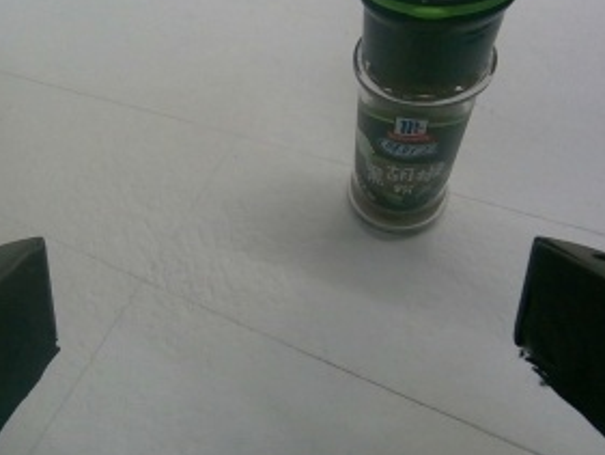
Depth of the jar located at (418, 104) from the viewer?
0.148 meters, roughly.

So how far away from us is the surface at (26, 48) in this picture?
I'd estimate 0.304 meters.

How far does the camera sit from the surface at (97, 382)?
0.178 meters.

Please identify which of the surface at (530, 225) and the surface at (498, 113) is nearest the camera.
Looks like the surface at (530, 225).

